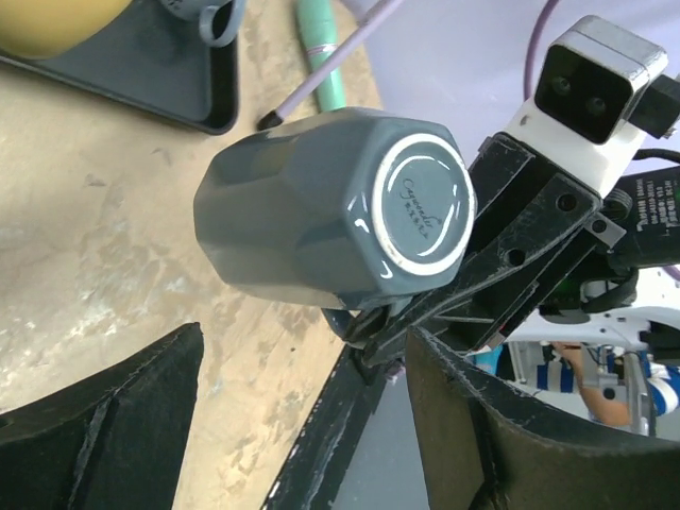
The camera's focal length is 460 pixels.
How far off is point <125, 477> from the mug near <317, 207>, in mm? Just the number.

85

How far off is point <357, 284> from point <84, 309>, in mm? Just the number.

250

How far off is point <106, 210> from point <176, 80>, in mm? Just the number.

139

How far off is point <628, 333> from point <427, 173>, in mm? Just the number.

489

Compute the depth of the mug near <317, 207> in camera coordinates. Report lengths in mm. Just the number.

138

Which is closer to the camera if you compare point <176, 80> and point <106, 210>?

point <106, 210>

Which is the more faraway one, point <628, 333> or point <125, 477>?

point <628, 333>

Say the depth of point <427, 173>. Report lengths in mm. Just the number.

144

